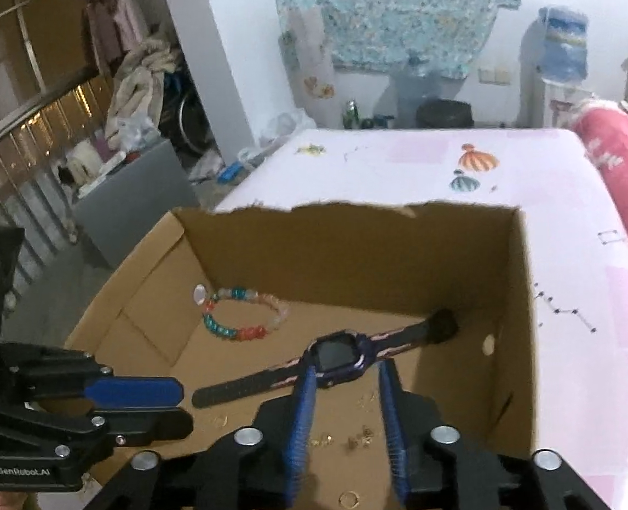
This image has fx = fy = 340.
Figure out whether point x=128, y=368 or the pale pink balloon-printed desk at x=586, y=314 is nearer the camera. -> The pale pink balloon-printed desk at x=586, y=314
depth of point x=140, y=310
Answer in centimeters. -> 21.6 cm
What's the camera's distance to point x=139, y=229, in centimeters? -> 121.2 cm
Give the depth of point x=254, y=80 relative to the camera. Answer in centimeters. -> 136.4 cm
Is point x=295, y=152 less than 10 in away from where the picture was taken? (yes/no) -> No
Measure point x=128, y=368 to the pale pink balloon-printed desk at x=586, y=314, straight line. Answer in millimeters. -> 323 mm
